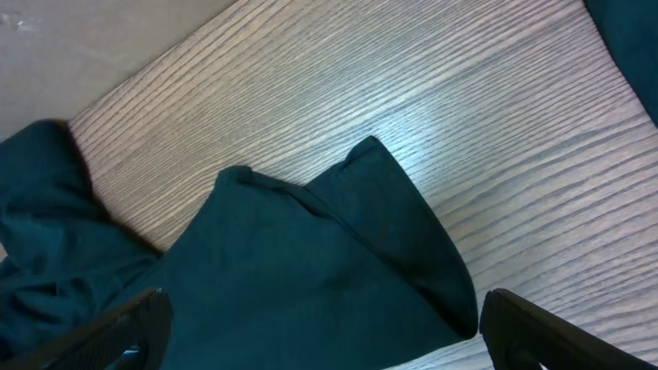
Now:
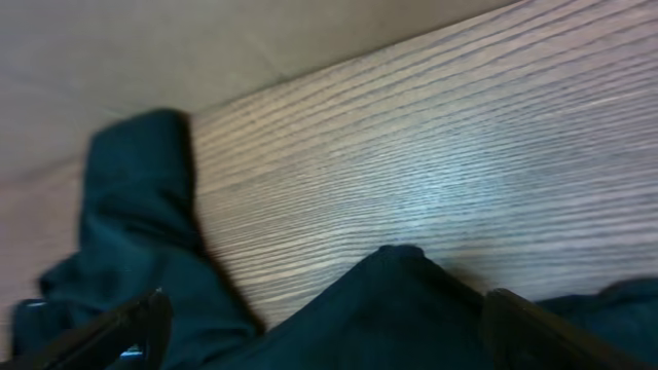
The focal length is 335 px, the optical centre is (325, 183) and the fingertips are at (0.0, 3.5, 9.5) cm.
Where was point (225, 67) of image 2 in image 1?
[74, 76]
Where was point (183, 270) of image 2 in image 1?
[93, 235]
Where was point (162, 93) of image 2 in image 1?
[32, 108]
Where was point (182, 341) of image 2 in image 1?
[107, 281]
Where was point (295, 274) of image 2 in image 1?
[178, 212]
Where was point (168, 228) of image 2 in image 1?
[71, 209]
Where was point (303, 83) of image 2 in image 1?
[145, 73]
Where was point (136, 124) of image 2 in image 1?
[19, 139]
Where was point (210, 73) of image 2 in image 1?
[63, 84]
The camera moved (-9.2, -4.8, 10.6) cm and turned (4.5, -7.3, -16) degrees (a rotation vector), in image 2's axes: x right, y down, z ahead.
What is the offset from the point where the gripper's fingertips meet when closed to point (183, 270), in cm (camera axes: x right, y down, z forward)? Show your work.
In image 1: (93, 235)
Lens distortion: small
With the camera's turn undone = (93, 235) rotated by (-4.5, 7.3, 16) degrees = (141, 201)
Shift in y = 201 − 270 = -69 px
Pixels from centre = 201 − 183 = 18 px
Depth = (focal length × move down − pixels from centre × move ahead) / shift = (335 × (-4.8) − 18 × 10.6) / (-69) = (-1608 − 190.8) / (-69) = -1798.8 / (-69) = 26.1 cm
Right of the camera ≈ -11.2 cm
Down from the camera ≈ 6.9 cm
From the fingertips = (right, down, depth) − fingertips = (-11.2, 6.9, 26.1) − (0.0, 3.5, 9.5) = (-11.2, 3.4, 16.6) cm
Between the fingers? no
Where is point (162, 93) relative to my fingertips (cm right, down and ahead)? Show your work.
In image 1: (32, 108)
Lens distortion: small, but there's too little parallax to triangulate reliably
Depth ≈ 26.7 cm
Right of the camera ≈ -13.1 cm
Down from the camera ≈ -7.3 cm
From the fingertips = (right, down, depth) − fingertips = (-13.1, -7.3, 26.7) − (0.0, 3.5, 9.5) = (-13.1, -10.8, 17.2) cm
Between the fingers? no
